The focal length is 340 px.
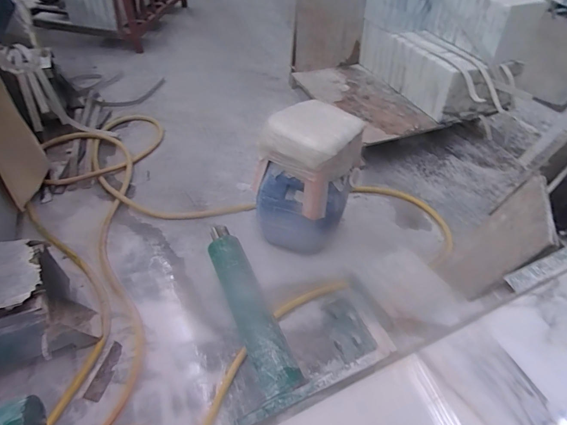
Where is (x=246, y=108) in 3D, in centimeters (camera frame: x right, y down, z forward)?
(-26.1, -72.3, 233.4)

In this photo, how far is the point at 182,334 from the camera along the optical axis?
134.6cm

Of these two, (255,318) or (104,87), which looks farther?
(104,87)

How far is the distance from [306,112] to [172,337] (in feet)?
3.392

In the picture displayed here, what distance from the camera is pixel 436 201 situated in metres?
1.954

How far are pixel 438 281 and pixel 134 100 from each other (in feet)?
7.147

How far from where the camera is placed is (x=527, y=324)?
0.657 metres

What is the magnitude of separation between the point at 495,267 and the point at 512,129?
1707 mm

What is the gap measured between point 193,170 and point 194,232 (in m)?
0.447

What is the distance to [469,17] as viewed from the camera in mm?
1865

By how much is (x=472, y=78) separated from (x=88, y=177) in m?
2.202

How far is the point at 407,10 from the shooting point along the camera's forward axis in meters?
2.097

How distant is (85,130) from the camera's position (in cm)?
197.3

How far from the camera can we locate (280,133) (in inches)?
48.04

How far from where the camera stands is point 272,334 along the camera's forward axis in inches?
28.08

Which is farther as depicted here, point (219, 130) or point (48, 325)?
point (219, 130)

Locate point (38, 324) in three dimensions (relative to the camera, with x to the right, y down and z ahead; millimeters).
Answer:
(-773, 355, 1048)

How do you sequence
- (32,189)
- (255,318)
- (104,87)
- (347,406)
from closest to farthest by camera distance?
(347,406) < (255,318) < (32,189) < (104,87)

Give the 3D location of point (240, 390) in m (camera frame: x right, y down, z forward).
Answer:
(-0.155, 0.639, 1.200)

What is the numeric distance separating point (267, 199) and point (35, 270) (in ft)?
2.743

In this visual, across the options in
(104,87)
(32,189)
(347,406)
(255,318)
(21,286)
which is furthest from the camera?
(104,87)

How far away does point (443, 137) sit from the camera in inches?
92.32

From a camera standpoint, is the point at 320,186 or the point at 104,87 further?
the point at 104,87
